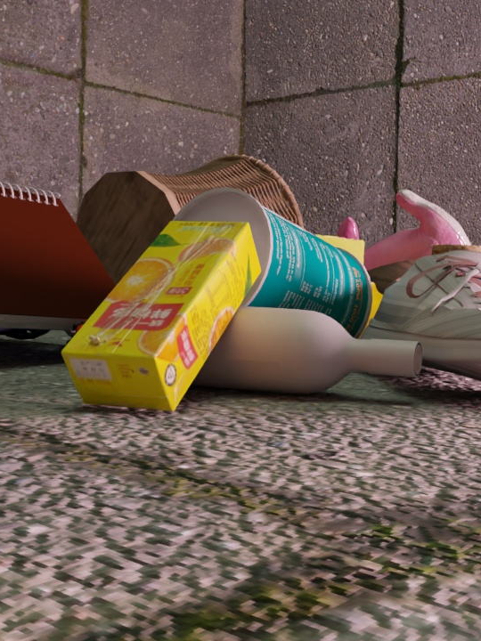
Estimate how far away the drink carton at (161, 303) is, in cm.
47.3
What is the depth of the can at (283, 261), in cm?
62.3
